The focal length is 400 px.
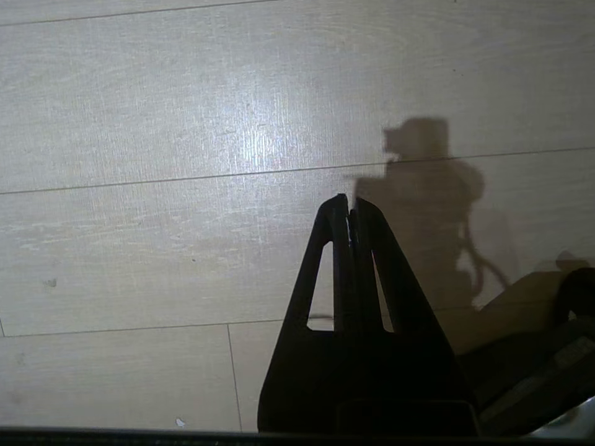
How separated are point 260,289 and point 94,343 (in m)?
0.245

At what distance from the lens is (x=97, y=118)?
0.499 m

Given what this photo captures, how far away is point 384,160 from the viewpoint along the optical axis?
19.26 inches

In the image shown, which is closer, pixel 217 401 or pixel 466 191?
pixel 466 191

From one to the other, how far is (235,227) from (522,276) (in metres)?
0.376

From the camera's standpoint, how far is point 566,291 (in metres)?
0.490

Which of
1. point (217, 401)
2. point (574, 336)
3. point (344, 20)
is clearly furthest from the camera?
point (217, 401)

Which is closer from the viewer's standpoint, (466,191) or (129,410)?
(466,191)

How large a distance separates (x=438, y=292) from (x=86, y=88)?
1.658ft

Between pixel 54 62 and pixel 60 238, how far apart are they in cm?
21.7

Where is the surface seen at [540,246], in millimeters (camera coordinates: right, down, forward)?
(310, 29, 498)

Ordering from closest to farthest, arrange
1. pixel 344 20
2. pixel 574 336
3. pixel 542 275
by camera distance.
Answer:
pixel 574 336, pixel 344 20, pixel 542 275

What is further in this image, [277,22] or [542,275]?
[542,275]

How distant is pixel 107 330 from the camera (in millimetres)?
556

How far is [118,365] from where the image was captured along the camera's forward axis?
0.565 metres

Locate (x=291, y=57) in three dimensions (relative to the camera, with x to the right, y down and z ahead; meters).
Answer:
(-0.006, -0.194, 0.472)

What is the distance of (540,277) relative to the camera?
1.660ft

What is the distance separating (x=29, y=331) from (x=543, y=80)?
738 millimetres

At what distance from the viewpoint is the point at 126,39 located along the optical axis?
0.479 metres

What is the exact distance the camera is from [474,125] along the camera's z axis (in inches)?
18.71

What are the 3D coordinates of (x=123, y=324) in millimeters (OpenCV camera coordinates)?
(-235, 138, 552)

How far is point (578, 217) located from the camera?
1.603 ft

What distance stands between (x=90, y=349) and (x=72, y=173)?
9.55 inches
